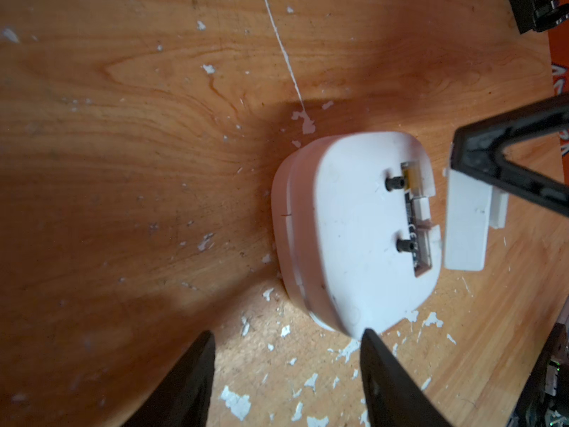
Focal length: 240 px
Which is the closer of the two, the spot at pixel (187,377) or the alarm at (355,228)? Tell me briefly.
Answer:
The spot at pixel (187,377), by the look of it.
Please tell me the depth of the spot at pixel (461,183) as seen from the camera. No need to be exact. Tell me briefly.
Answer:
It's about 0.12 m away.
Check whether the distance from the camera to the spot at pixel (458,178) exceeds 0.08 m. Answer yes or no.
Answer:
Yes.
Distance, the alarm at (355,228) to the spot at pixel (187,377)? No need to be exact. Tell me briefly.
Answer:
Around 0.08 m, point to point.
